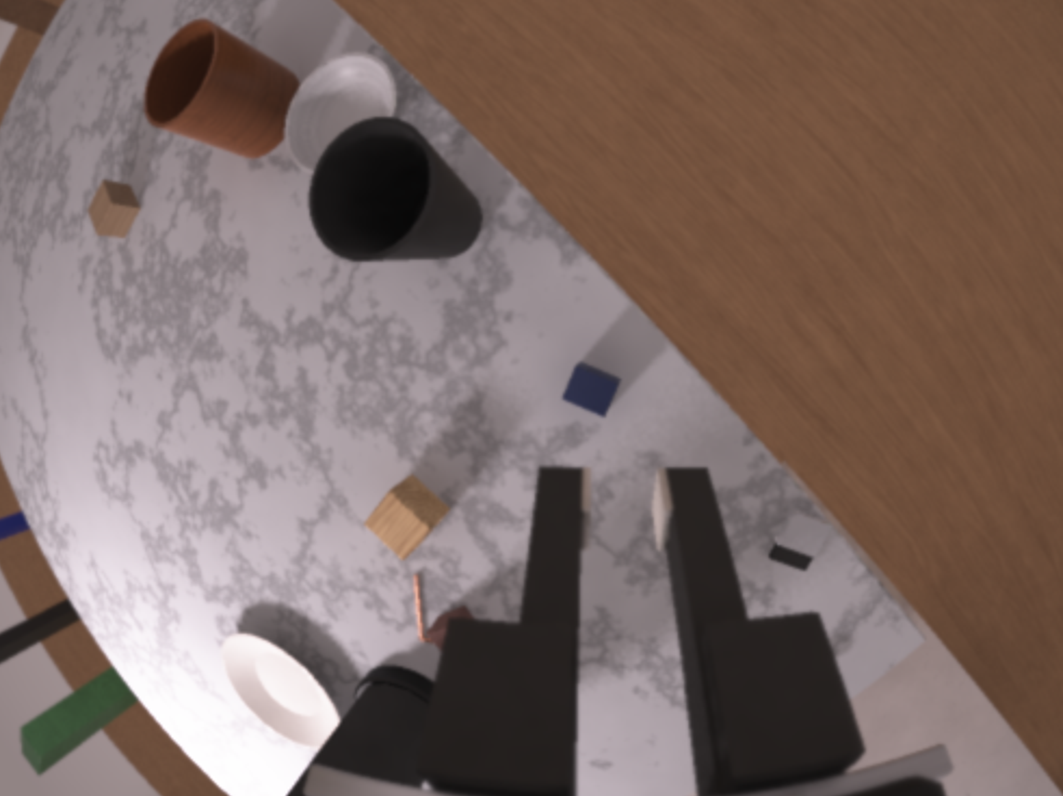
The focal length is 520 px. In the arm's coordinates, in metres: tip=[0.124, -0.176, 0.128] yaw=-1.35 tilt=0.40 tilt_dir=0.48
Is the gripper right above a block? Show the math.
Block: pixel (592, 388)
Where the gripper would land: (635, 383)
Offset right in the image ≈ -0.025 m
Offset up in the image ≈ 0.000 m
Image right, in the arm's axes = (cos(yaw), sin(yaw)) = (cos(-1.35), sin(-1.35)) = (0.219, -0.976)
Image up, in the arm's axes = (-sin(yaw), cos(yaw)) = (0.976, 0.219)
Move = offset right × image right + offset up × image up = -0.025 × (0.219, -0.976) + 0.000 × (0.976, 0.219) = (-0.005, 0.024) m
Target = tip + move = (0.124, -0.176) + (-0.005, 0.024) = (0.119, -0.152) m
Length of the move = √((-0.005)² + 0.024²) = 0.025 m
Lined up (within 0.02 m)? 0.025 ≥ 0.02, so no
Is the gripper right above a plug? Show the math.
Plug: pixel (799, 539)
Where the gripper would land: (635, 383)
Offset right in the image ≈ 0.110 m
Offset up in the image ≈ -0.099 m
Image right, in the arm's axes = (cos(yaw), sin(yaw)) = (cos(-1.35), sin(-1.35)) = (0.219, -0.976)
Image up, in the arm's axes = (-sin(yaw), cos(yaw)) = (0.976, 0.219)
Move = offset right × image right + offset up × image up = 0.110 × (0.219, -0.976) + (-0.099) × (0.976, 0.219) = (-0.073, -0.129) m
Target = tip + move = (0.124, -0.176) + (-0.073, -0.129) = (0.051, -0.305) m
Length of the move = √((-0.073)² + (-0.129)²) = 0.148 m
Lined up (within 0.02 m)? 0.148 ≥ 0.02, so no
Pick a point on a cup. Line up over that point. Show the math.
Cup: pixel (388, 197)
Where the gripper would land: (635, 383)
Offset right in the image ≈ -0.146 m
Offset up in the image ≈ 0.110 m
Image right, in the arm's axes = (cos(yaw), sin(yaw)) = (cos(-1.35), sin(-1.35)) = (0.219, -0.976)
Image up, in the arm's axes = (-sin(yaw), cos(yaw)) = (0.976, 0.219)
Move = offset right × image right + offset up × image up = -0.146 × (0.219, -0.976) + 0.110 × (0.976, 0.219) = (0.075, 0.167) m
Target = tip + move = (0.124, -0.176) + (0.075, 0.167) = (0.199, -0.009) m
Length of the move = √(0.075² + 0.167²) = 0.183 m
Lined up already (within 0.02 m)? 0.183 ≥ 0.02, so no
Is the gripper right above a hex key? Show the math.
Hex key: pixel (418, 608)
Where the gripper would land: (635, 383)
Offset right in the image ≈ -0.151 m
Offset up in the image ≈ -0.176 m
Image right, in the arm's axes = (cos(yaw), sin(yaw)) = (cos(-1.35), sin(-1.35)) = (0.219, -0.976)
Image up, in the arm's axes = (-sin(yaw), cos(yaw)) = (0.976, 0.219)
Move = offset right × image right + offset up × image up = -0.151 × (0.219, -0.976) + (-0.176) × (0.976, 0.219) = (-0.205, 0.109) m
Target = tip + move = (0.124, -0.176) + (-0.205, 0.109) = (-0.081, -0.067) m
Length of the move = √((-0.205)² + 0.109²) = 0.232 m
Lined up (within 0.02 m)? 0.232 ≥ 0.02, so no
